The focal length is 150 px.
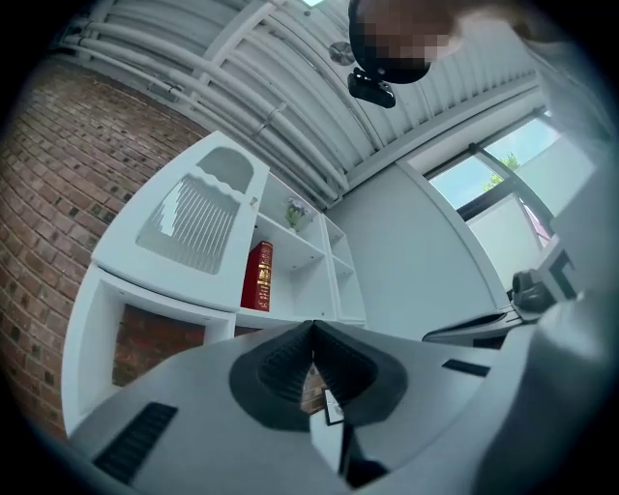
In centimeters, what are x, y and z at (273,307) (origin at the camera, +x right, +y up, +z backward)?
(-16.4, -27.1, -61.9)

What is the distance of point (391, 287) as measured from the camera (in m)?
0.952

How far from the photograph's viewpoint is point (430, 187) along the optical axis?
98.7cm

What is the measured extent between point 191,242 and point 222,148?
429mm

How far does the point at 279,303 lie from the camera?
655 millimetres

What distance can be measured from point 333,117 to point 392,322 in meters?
1.831

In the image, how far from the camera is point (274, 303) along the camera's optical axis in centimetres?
63.4

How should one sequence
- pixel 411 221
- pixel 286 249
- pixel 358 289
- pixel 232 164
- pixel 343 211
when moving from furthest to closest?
pixel 343 211 → pixel 411 221 → pixel 358 289 → pixel 286 249 → pixel 232 164

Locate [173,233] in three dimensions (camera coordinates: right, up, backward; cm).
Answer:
(-28.0, 2.9, -23.5)

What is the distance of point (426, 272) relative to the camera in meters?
0.826

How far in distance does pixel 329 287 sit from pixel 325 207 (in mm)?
1337

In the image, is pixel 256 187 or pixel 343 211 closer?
pixel 256 187

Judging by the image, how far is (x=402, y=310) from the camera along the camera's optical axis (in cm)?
83.5

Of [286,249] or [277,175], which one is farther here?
[277,175]

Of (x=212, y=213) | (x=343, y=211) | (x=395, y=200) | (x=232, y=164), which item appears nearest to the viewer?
(x=212, y=213)

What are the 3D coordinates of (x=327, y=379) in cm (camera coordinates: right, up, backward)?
(1.2, -8.7, -7.7)

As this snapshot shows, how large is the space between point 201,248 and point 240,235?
106 millimetres

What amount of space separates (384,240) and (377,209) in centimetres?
34.4

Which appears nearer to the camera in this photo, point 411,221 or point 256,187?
point 256,187

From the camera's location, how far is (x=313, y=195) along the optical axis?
1479mm

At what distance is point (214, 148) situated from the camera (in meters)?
0.412

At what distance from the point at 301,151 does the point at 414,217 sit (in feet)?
3.915

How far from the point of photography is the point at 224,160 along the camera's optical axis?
0.435 metres
